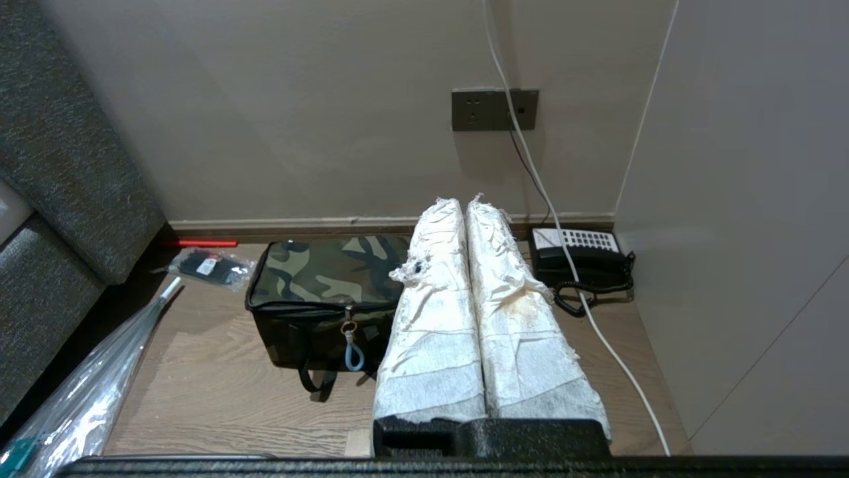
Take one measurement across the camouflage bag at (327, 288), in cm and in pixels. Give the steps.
Actual span ≈ 28.4 cm
Opposite edges: (325, 239), (333, 379)
Span in the image = sqrt((333 - 325)^2 + (379 - 239)^2) = 140 px
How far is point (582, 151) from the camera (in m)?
0.949
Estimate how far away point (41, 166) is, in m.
0.758
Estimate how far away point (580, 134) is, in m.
0.921
